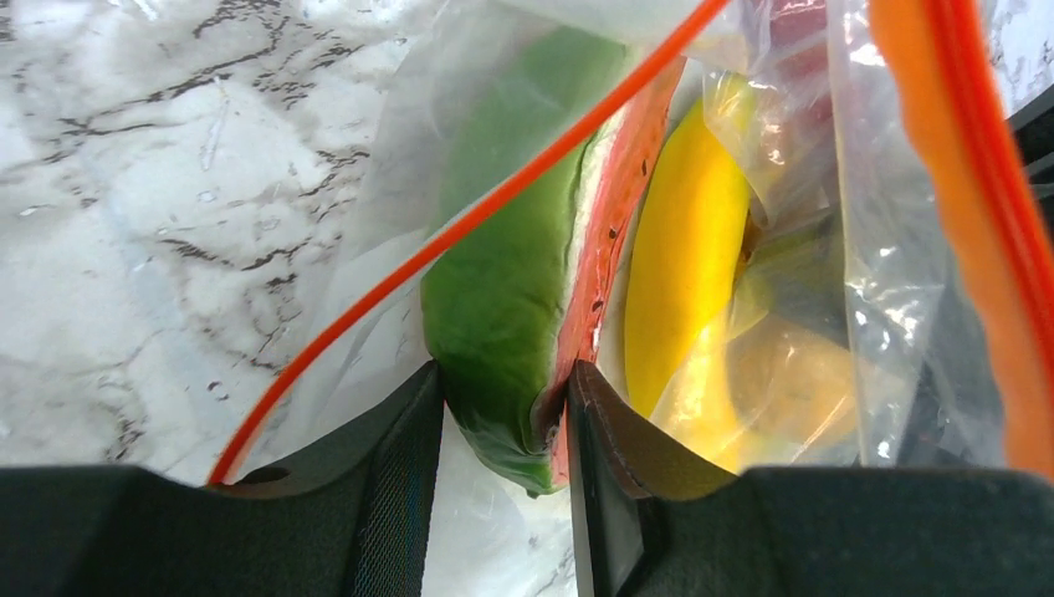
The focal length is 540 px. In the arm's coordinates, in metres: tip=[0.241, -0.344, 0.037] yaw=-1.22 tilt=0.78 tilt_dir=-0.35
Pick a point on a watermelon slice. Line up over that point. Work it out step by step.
Watermelon slice: pixel (517, 286)
Spot straight below the gripper: (505, 372)
Gap right in the picture ≈ -0.005 m, ignoring height (the point only appears right of the landing spot because of the viewpoint)
Gap up in the picture ≈ 0.029 m
Picture right, in the arm's axes = (cos(yaw), sin(yaw)) = (cos(-1.22), sin(-1.22)) = (0.344, -0.939)
Picture up, in the arm's axes = (-sin(yaw), cos(yaw)) = (0.939, 0.344)
Move = gap right · picture right + gap up · picture up = -0.005 · (0.344, -0.939) + 0.029 · (0.939, 0.344) = (0.026, 0.015) m
New position = tip + move = (0.241, -0.344) + (0.026, 0.015) = (0.267, -0.329) m
Length of the move = √(0.026² + 0.015²) = 0.030 m
Lined up to begin with (within 0.02 m)? 0.030 ≥ 0.02, so no
